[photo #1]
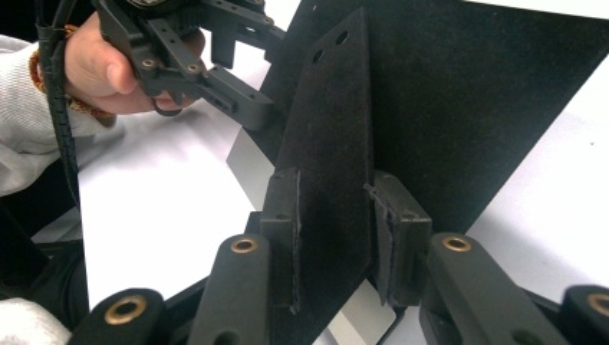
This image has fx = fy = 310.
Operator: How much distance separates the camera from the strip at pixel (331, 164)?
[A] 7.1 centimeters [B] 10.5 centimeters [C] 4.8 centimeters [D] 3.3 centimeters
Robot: B
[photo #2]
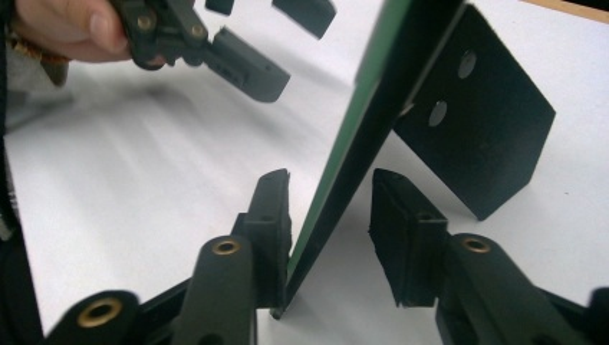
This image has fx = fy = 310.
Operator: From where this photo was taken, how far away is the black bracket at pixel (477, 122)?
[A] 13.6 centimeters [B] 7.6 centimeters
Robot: A
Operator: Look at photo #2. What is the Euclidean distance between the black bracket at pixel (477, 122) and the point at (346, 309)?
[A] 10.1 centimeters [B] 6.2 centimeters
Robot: A
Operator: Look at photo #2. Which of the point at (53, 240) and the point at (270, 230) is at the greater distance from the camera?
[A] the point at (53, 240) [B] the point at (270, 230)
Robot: A
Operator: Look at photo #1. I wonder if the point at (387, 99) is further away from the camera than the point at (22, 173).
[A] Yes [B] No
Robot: B
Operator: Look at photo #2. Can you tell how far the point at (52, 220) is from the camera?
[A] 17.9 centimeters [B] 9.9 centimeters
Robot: A
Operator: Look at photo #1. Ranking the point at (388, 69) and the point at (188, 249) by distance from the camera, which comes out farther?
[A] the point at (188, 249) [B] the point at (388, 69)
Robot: A
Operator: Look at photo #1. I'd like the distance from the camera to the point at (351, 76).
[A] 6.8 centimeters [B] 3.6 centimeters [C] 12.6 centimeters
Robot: C
